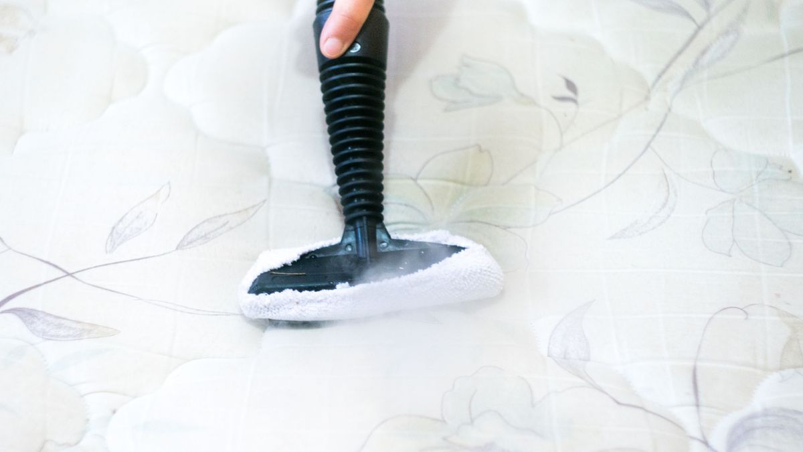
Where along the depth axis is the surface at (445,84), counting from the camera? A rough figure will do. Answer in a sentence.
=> The surface at (445,84) has a depth from the camera of 62 centimeters.
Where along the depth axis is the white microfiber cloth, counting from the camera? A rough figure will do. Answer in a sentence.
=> The white microfiber cloth has a depth from the camera of 53 centimeters.
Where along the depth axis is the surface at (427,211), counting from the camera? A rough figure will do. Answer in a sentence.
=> The surface at (427,211) has a depth from the camera of 59 centimeters.
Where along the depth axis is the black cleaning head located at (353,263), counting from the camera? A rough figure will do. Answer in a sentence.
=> The black cleaning head located at (353,263) has a depth from the camera of 55 centimeters.
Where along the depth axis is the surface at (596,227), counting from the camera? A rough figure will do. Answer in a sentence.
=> The surface at (596,227) has a depth from the camera of 57 centimeters.
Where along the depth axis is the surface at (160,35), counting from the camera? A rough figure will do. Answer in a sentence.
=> The surface at (160,35) has a depth from the camera of 63 centimeters.
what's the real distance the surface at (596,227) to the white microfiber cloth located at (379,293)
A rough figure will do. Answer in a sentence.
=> The surface at (596,227) and the white microfiber cloth located at (379,293) are 14 centimeters apart.
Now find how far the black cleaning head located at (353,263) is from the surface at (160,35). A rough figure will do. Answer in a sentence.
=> Measured in 3D, the distance from the surface at (160,35) to the black cleaning head located at (353,263) is 21 centimeters.
